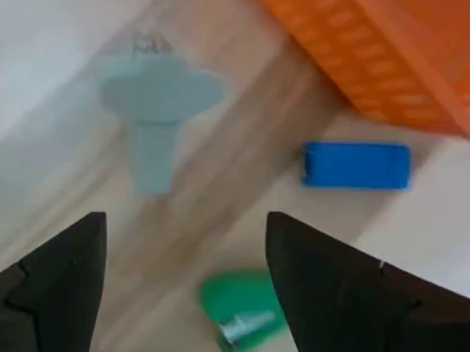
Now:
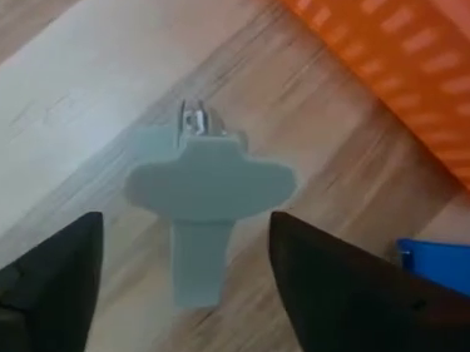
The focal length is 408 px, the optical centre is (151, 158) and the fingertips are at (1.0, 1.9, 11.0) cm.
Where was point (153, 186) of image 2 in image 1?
[119, 95]
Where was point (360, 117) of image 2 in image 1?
[277, 48]
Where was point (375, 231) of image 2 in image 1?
[288, 137]
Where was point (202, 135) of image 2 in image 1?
[157, 55]
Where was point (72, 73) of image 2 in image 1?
[41, 10]
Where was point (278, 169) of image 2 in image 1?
[215, 81]
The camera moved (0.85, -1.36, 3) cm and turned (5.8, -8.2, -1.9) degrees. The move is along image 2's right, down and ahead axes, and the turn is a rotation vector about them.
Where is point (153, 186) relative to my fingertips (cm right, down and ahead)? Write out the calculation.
Same point in image 1: (119, 95)
Lens distortion: small
With the camera's turn undone = (119, 95) rotated by (-5.8, 8.2, 1.9) degrees = (179, 137)
Parallax in y = 137 - 186 = -49 px
Pixels from centre = 137 - 158 = -21 px
Depth = (focal length * move down - pixels from centre * move ahead) / parallax = (408 * (-1.36) - (-21) * 3) / (-49) = (-554.88 - (-63)) / (-49) = -491.88 / (-49) = 10.0 cm
Right of the camera = (x - centre x) * depth / focal length = (153 - 151) * 10.0 / 408 = 0.0 cm
Down from the camera = (y - centre y) * depth / focal length = (186 - 158) * 10.0 / 408 = 0.7 cm
Offset = (right, down, depth) - fingertips = (0.0, 0.7, 10.0) - (1.0, 1.9, 11.0) = (-1.0, -1.2, -1.0) cm
Between the fingers? maybe
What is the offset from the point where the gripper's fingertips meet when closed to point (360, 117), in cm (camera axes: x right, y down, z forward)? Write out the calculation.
Same point in image 1: (277, 48)
Lens distortion: small
With the camera's turn undone = (277, 48) rotated by (-5.8, 8.2, 1.9) degrees = (344, 92)
Parallax in y = 92 - 117 = -25 px
Pixels from centre = 92 - 158 = -66 px
Depth = (focal length * move down - pixels from centre * move ahead) / parallax = (408 * (-1.36) - (-66) * 3) / (-25) = (-554.88 - (-198)) / (-25) = -356.88 / (-25) = 14.3 cm
Right of the camera = (x - centre x) * depth / focal length = (360 - 151) * 14.3 / 408 = 7.3 cm
Down from the camera = (y - centre y) * depth / focal length = (117 - 158) * 14.3 / 408 = -1.4 cm
Offset = (right, down, depth) - fingertips = (7.3, -1.4, 14.3) - (1.0, 1.9, 11.0) = (6.3, -3.3, 3.3) cm
Between the fingers? no
